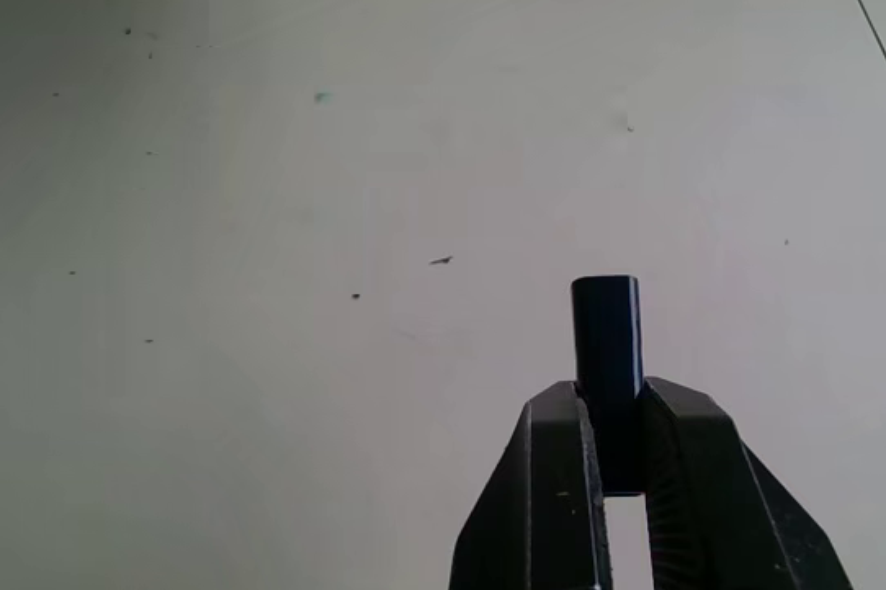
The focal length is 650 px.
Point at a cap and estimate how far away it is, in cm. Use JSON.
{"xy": [607, 352], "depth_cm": 9.5}
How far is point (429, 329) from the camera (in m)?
0.176
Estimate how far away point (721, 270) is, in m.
0.204
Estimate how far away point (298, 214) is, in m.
0.183
